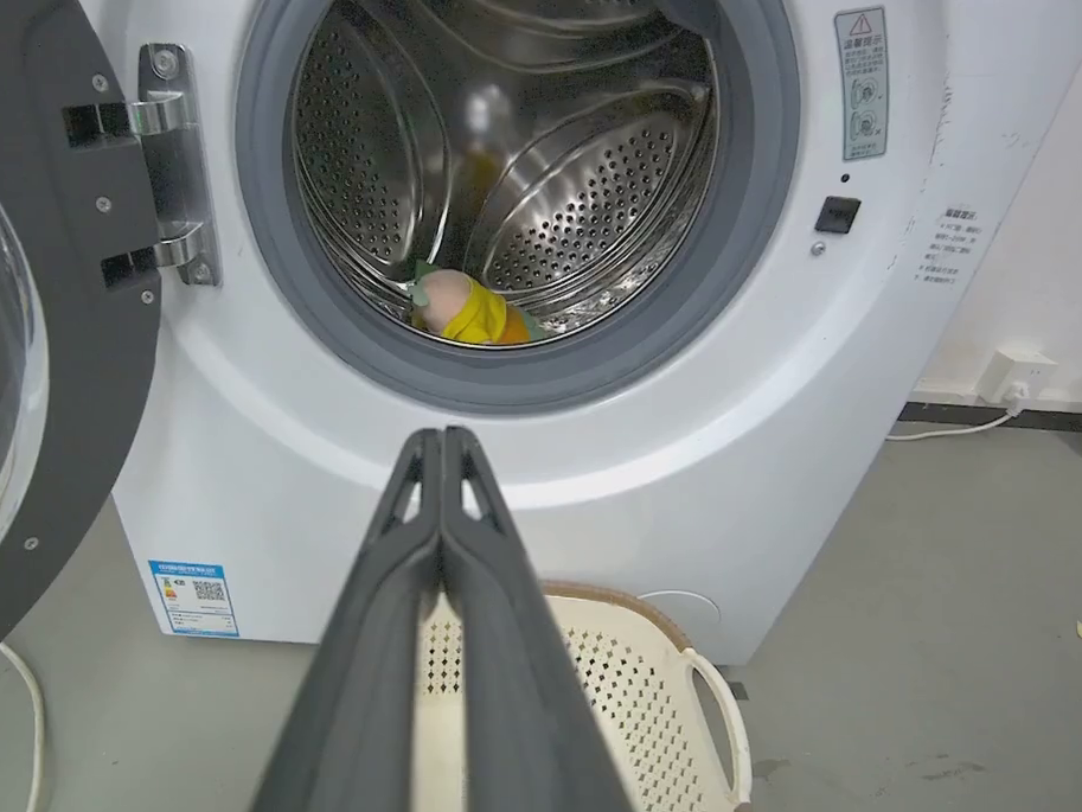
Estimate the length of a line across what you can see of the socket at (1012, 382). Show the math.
True size ~ 10.4 cm
Endpoints: (1000, 404), (1030, 351)
Apparent size = sqrt((1030 - 1000)**2 + (404 - 351)**2) = 61 px
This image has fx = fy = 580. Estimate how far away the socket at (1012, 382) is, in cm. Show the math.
Distance from the camera = focal length * true size / apparent size = 580 * 10.4 / 61 = 98.9 cm
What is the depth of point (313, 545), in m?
0.506
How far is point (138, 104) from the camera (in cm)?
30.5
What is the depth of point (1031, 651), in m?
0.660
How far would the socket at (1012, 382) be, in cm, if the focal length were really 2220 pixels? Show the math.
Distance from the camera = focal length * true size / apparent size = 2220 * 10.4 / 61 = 378.5 cm
